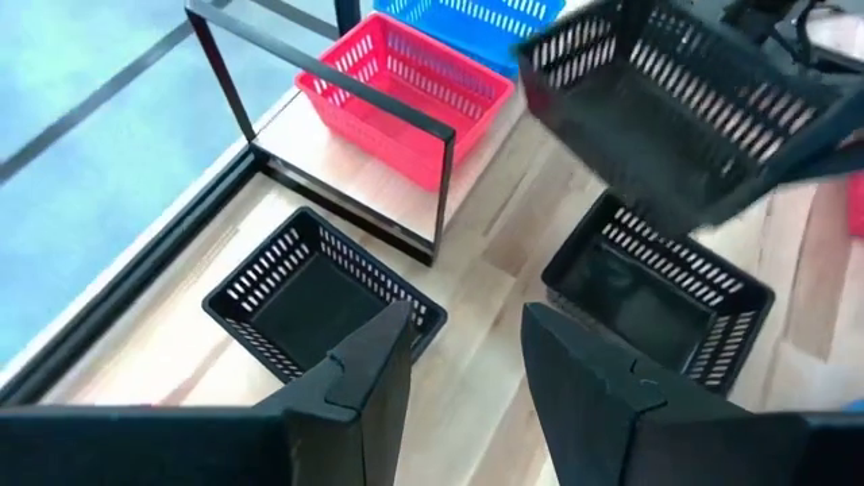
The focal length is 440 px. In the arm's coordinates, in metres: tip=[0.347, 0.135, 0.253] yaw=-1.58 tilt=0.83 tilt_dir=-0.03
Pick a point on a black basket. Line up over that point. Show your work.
Black basket: pixel (650, 284)
Where the gripper would land: (442, 428)
Gap right in the image ≈ 0.196 m
Gap up in the image ≈ 0.125 m
Image right, in the arm's axes = (cos(yaw), sin(yaw)) = (cos(-1.58), sin(-1.58)) = (-0.009, -1.000)
Image up, in the arm's axes = (-sin(yaw), cos(yaw)) = (1.000, -0.009)
Move = gap right × image right + gap up × image up = 0.196 × (-0.009, -1.000) + 0.125 × (1.000, -0.009) = (0.123, -0.197) m
New position = tip + move = (0.347, 0.135) + (0.123, -0.197) = (0.470, -0.062) m
Length of the move = √(0.123² + (-0.197)²) = 0.232 m
Lined up to begin with (within 0.02 m)? 0.232 ≥ 0.02, so no
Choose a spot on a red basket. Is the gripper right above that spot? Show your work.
Red basket: pixel (392, 56)
Where the gripper would land: (442, 428)
Gap right in the image ≈ -0.048 m
Gap up in the image ≈ 0.334 m
Image right, in the arm's axes = (cos(yaw), sin(yaw)) = (cos(-1.58), sin(-1.58)) = (-0.009, -1.000)
Image up, in the arm's axes = (-sin(yaw), cos(yaw)) = (1.000, -0.009)
Move = gap right × image right + gap up × image up = -0.048 × (-0.009, -1.000) + 0.334 × (1.000, -0.009) = (0.334, 0.045) m
New position = tip + move = (0.347, 0.135) + (0.334, 0.045) = (0.681, 0.180) m
Length of the move = √(0.334² + 0.045²) = 0.337 m
Lined up (within 0.02 m)? 0.337 ≥ 0.02, so no
